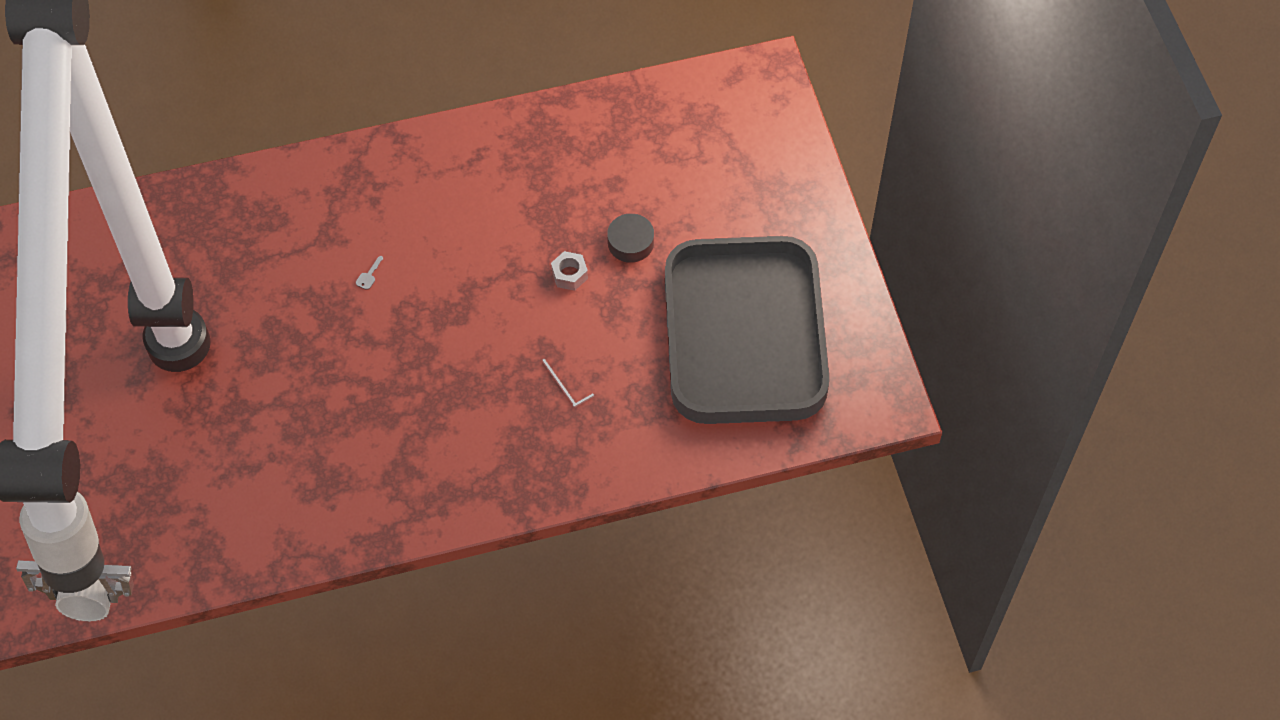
I'm wondering how far the hex key near column 564, row 389 is from the cylinder near column 630, row 237.
=> About 0.21 m
In this image, which is closer: the cap near column 85, row 603 or the hex key near column 564, row 389?
=> The cap
Which is closer to where the photo was taken from, the surface at column 778, row 491 or the nut near column 569, row 262?
=> The nut near column 569, row 262
Tell me how far into the scene the cylinder near column 630, row 237 sits, measured from the camera.
=> About 2.36 m
